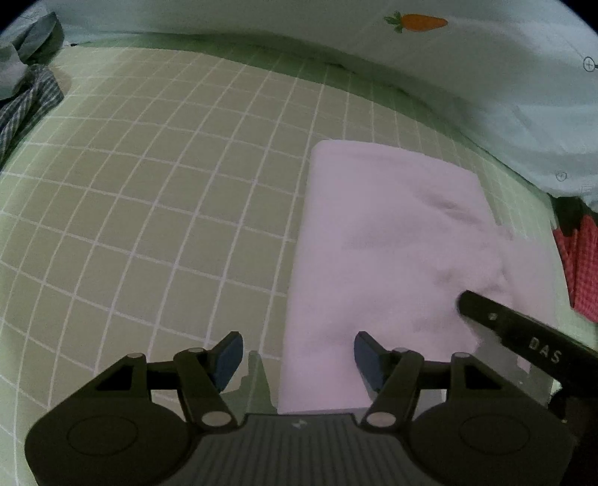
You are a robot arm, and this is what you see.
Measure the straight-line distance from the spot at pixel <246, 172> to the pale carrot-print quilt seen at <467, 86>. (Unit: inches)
About 13.1 in.
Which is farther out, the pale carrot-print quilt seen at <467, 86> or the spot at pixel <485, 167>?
The spot at pixel <485, 167> is further.
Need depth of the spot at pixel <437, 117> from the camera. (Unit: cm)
Approximately 37.6 cm.
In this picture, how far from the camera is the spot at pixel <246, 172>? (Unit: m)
I'd estimate 0.245 m.
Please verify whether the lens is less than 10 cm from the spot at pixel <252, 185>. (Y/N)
N
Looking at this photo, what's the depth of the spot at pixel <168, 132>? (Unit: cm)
Somewhere near 24.2 cm.
